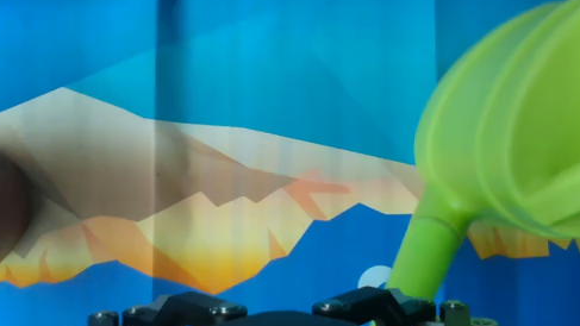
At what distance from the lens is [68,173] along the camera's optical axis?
0.425m

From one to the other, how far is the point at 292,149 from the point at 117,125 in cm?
13.9

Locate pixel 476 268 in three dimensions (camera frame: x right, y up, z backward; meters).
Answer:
(0.149, -0.084, -0.433)

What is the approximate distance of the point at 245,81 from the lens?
1.396ft

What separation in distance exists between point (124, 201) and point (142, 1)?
15.8cm

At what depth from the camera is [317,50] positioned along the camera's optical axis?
0.426 meters

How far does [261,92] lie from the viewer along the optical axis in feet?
1.398

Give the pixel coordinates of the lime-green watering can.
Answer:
(549, 138)

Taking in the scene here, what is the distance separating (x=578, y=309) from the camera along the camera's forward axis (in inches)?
17.16

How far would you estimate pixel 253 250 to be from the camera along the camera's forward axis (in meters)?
0.430

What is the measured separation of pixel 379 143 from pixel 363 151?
0.014 m

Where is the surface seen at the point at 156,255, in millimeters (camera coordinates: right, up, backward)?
(-105, -73, -428)

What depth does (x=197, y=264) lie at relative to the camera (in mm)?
430

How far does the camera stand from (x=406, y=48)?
42.5 cm

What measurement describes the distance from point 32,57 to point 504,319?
16.79 inches
